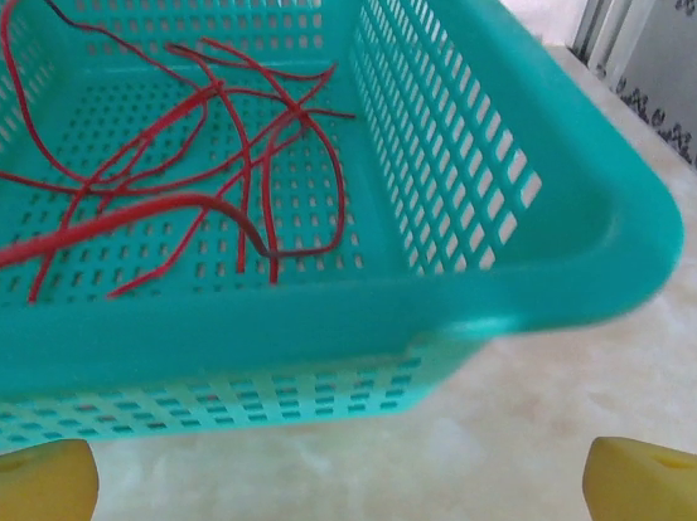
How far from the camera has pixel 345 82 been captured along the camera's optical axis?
0.34 metres

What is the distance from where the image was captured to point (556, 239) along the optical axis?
11.6 cm

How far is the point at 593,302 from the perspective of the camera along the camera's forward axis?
0.274ft

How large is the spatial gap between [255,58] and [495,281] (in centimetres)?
32.6

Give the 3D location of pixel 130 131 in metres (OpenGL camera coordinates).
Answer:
(-0.133, 0.079, -0.301)

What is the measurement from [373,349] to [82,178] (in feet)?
0.79

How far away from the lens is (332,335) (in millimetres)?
76

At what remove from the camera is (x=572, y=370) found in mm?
197

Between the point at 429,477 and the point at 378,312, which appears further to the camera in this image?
the point at 429,477

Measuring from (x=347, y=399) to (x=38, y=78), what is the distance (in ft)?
0.97

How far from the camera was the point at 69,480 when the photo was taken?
83mm

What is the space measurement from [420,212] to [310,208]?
6.9 centimetres

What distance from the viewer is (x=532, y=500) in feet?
0.53

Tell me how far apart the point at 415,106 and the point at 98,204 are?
16.4cm

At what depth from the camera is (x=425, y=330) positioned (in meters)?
0.08

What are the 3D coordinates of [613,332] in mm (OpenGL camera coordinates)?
(113, -31, -211)

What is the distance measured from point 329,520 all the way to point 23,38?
32.7cm

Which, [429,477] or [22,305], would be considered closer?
[429,477]

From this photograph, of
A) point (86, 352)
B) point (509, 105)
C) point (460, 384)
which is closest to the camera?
point (86, 352)

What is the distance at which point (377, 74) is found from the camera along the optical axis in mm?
284

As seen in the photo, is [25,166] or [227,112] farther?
[227,112]

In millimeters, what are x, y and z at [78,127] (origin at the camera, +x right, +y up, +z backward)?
(-166, 82, -303)

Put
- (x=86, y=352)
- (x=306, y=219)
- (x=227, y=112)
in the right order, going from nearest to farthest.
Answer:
(x=86, y=352) < (x=306, y=219) < (x=227, y=112)
